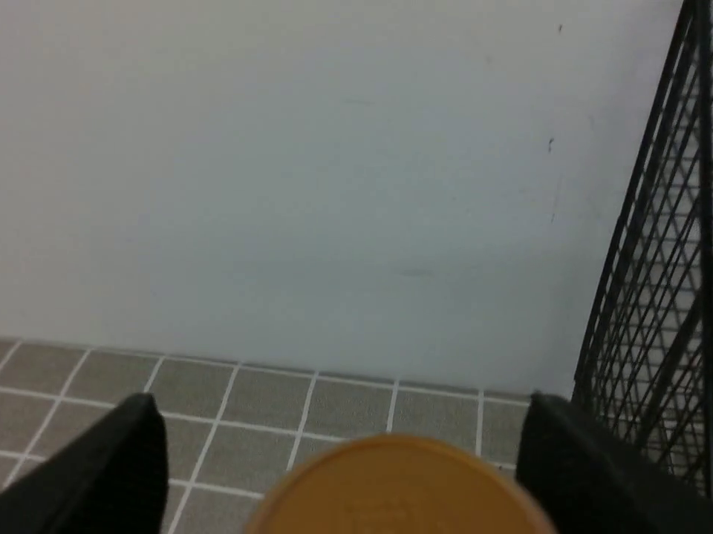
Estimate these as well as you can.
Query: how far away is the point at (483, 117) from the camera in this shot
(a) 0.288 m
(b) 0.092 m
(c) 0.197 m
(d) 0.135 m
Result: a
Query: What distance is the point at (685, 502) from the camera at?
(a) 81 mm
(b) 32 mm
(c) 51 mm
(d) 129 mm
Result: a
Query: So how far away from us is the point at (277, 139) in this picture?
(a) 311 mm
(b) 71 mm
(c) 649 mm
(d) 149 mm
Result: a
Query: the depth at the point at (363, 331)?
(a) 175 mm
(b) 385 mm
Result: b
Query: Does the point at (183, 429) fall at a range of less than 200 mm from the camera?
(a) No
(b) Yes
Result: a
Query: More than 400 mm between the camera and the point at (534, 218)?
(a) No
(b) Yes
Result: a
